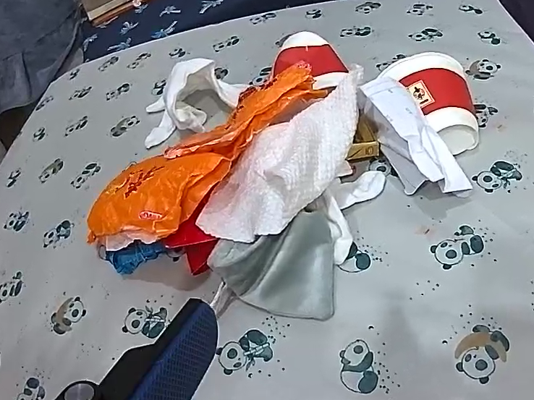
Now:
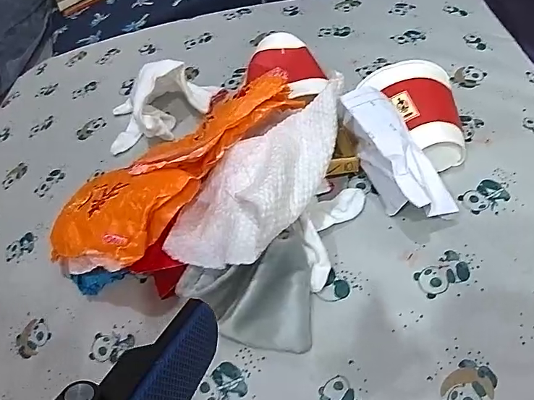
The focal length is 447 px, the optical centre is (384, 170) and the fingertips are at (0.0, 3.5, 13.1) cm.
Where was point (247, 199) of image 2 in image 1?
[274, 174]
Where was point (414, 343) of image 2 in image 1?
[430, 310]
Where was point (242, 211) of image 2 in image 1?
[270, 188]
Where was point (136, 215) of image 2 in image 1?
[171, 192]
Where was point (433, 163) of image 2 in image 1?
[448, 145]
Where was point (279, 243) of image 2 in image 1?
[304, 216]
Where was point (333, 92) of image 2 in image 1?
[353, 82]
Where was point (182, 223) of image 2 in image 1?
[214, 201]
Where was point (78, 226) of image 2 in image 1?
[115, 206]
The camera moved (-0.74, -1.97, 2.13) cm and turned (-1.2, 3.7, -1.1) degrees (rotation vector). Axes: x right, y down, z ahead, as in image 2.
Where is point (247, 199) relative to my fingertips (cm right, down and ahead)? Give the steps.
Same point in image 1: (274, 174)
Lens distortion: small
Corrected for the turn = (274, 174) rotated by (1.2, -3.7, 1.1) degrees = (243, 162)
Shift in y = 162 - 199 = -37 px
Pixels from centre = 162 - 170 = -8 px
Depth = (focal length * move down - pixels from centre * move ahead) / shift = (447 * (-1.97) - (-8) * 2.13) / (-37) = (-880.59 - (-17.04)) / (-37) = -863.55 / (-37) = 23.3 cm
Right of the camera ≈ -7.5 cm
Down from the camera ≈ 1.6 cm
From the fingertips = (right, down, depth) - fingertips = (-7.5, 1.6, 23.3) - (0.0, 3.5, 13.1) = (-7.5, -1.9, 10.2) cm
Between the fingers? no
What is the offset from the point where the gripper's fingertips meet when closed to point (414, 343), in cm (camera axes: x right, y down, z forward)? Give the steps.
Same point in image 1: (430, 310)
Lens distortion: too large to triangulate
Estimated depth ≈ 24.2 cm
Right of the camera ≈ 1.7 cm
Down from the camera ≈ 9.9 cm
From the fingertips = (right, down, depth) - fingertips = (1.7, 9.9, 24.2) - (0.0, 3.5, 13.1) = (1.7, 6.4, 11.1) cm
Between the fingers? no
